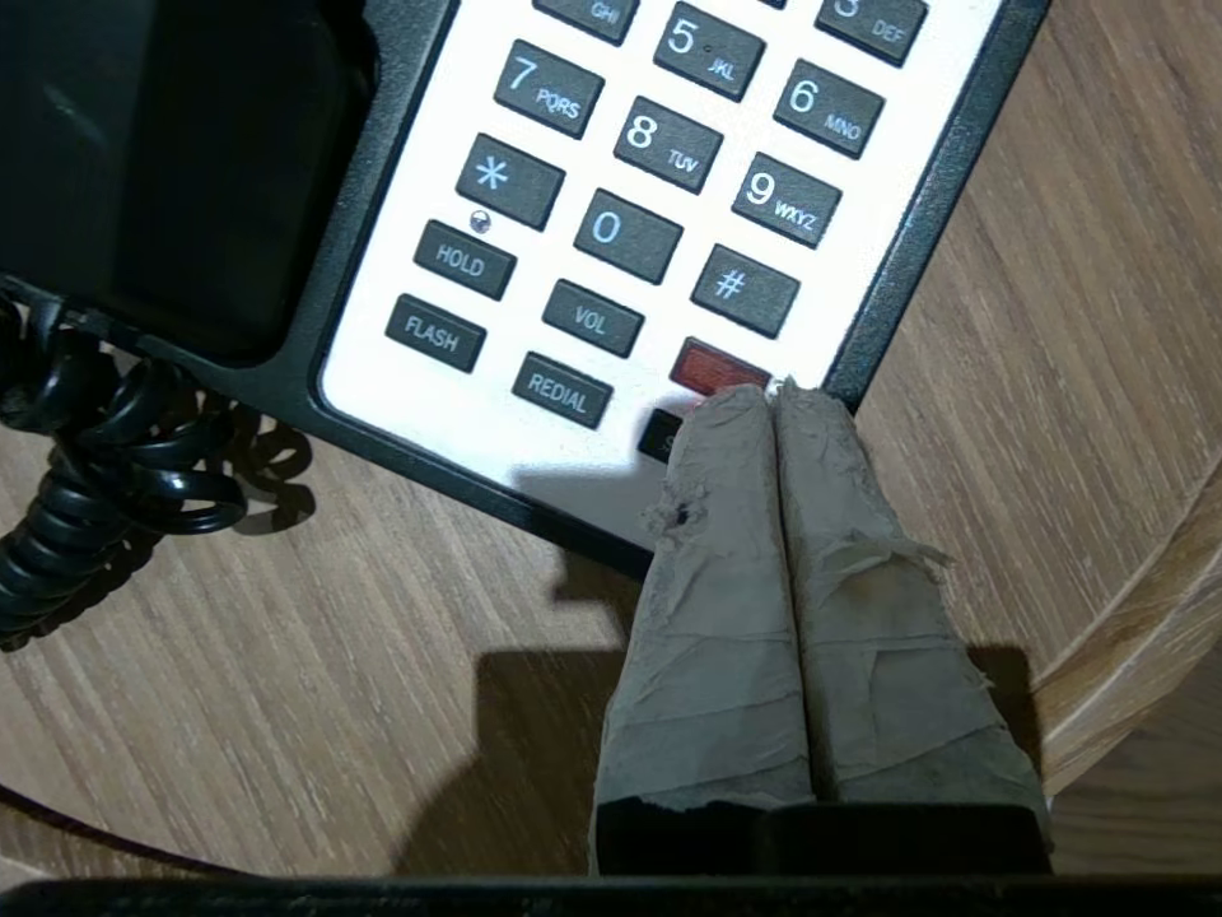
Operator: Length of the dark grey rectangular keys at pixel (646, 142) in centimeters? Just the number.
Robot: 1.4
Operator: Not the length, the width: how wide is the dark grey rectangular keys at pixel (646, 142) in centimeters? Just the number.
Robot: 1.0
